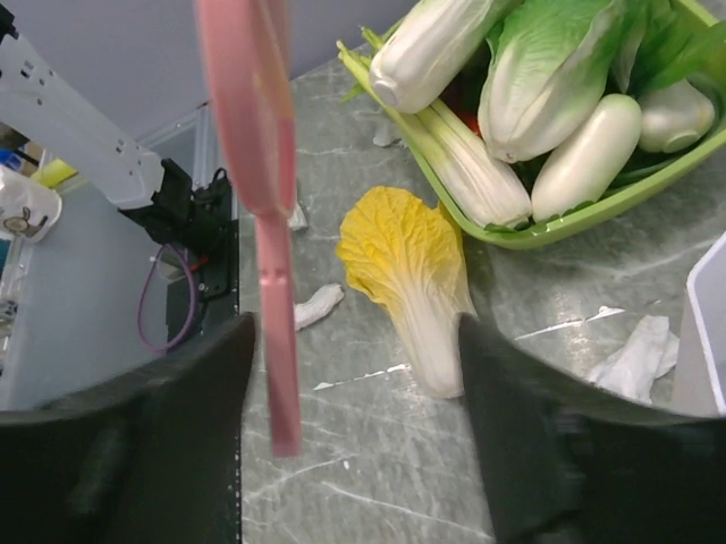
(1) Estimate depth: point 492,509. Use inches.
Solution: Somewhere near 4.3in.
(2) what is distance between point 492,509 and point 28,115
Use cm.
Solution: Approximately 48.5cm.
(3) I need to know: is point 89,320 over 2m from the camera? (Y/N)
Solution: N.
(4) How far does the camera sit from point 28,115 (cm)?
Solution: It's roughly 39.6cm from the lens.
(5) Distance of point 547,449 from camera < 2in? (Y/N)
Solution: N.
